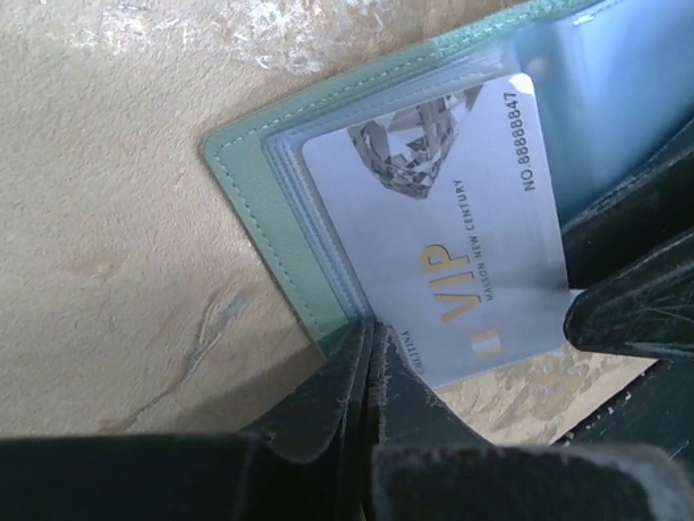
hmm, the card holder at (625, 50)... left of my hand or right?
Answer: right
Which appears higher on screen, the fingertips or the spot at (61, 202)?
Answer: the spot at (61, 202)
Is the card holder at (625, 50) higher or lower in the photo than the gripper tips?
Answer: higher
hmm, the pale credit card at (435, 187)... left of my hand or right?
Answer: right
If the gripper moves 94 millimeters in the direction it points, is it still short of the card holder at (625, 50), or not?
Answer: nope
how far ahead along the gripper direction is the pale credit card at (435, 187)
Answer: 19 millimeters
